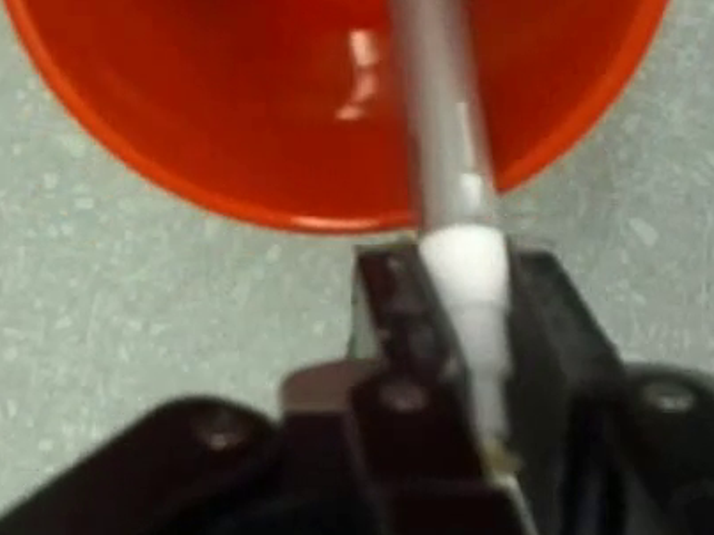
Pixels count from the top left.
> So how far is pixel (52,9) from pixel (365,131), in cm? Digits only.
6
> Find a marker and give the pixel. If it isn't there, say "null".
(433,15)
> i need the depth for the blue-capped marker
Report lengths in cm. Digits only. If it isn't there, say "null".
null
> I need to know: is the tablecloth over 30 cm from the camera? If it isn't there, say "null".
null
